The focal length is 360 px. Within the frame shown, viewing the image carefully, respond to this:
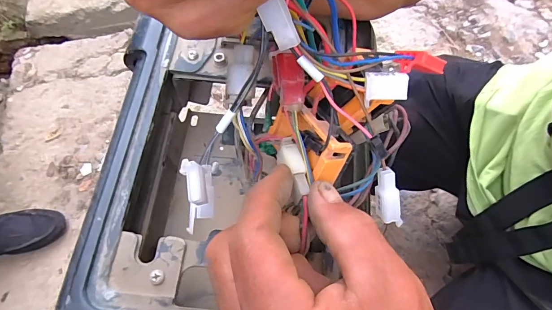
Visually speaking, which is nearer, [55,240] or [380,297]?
[380,297]

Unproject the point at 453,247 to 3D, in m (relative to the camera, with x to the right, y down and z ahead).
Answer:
(0.250, 0.130, 0.509)

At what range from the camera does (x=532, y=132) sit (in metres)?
0.418

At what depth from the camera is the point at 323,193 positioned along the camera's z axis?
0.178 meters

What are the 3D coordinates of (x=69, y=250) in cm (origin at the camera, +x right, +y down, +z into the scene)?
(-44.7, 20.6, 79.2)

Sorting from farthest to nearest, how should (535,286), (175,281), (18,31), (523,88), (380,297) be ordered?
1. (18,31)
2. (523,88)
3. (535,286)
4. (175,281)
5. (380,297)

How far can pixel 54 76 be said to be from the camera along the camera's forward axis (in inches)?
42.40

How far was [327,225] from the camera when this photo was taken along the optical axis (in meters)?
0.166

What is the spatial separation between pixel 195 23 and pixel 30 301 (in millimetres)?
839

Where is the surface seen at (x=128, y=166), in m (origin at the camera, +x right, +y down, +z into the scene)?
(-0.099, 0.008, 0.242)

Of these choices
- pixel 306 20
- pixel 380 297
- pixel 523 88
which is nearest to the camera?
pixel 380 297

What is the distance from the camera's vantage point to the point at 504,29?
104.6cm

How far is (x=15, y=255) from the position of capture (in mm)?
804

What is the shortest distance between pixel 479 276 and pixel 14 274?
887 mm

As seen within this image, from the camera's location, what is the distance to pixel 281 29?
0.525ft

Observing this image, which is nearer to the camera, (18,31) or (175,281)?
(175,281)

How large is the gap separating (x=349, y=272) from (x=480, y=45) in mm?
1105

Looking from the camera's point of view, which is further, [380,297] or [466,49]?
[466,49]

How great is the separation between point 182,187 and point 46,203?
71.9 cm

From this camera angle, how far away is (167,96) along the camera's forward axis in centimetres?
29.3

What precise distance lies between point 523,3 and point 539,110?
902 mm

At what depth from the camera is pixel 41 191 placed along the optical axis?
87.7 centimetres

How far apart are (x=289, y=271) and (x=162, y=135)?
0.617ft
